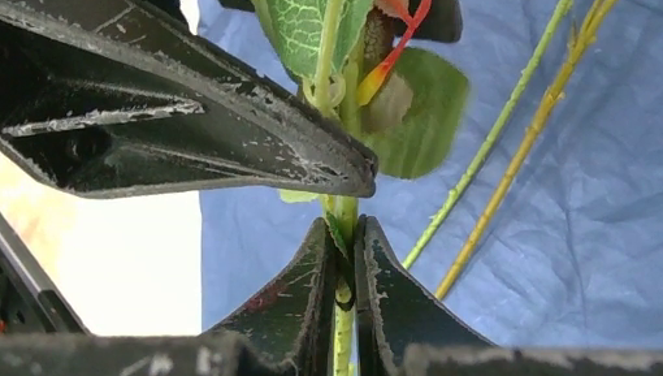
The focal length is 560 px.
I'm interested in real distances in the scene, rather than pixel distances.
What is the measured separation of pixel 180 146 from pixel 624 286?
238 millimetres

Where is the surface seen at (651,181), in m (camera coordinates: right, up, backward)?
(0.160, 0.003, -0.270)

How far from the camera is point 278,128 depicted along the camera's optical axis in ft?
0.332

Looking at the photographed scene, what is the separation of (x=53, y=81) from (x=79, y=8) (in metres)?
0.037

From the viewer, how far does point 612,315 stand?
273mm

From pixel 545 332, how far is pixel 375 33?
22.9 cm

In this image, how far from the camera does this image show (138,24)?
9.7 centimetres

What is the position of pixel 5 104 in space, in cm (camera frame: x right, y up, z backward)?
(-6.9, 1.8, -12.2)

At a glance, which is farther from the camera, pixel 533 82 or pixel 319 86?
pixel 533 82

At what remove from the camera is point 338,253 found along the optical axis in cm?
12.1

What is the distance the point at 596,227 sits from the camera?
0.284 metres

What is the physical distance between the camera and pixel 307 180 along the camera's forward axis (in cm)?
11.1

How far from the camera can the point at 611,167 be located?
0.925ft

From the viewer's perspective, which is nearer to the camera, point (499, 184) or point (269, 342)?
point (269, 342)

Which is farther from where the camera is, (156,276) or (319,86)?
(156,276)

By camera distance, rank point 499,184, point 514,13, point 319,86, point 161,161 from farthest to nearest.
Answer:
point 514,13, point 499,184, point 161,161, point 319,86

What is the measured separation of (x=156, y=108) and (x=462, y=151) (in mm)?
245

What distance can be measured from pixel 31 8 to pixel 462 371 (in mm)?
91

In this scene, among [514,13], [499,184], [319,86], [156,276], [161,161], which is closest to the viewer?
[319,86]

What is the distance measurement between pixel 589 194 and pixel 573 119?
1.64 inches

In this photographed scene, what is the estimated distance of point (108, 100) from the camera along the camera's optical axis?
0.119 meters

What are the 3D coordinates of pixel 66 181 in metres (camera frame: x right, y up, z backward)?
(-0.063, 0.002, -0.137)

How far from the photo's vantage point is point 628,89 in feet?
0.922
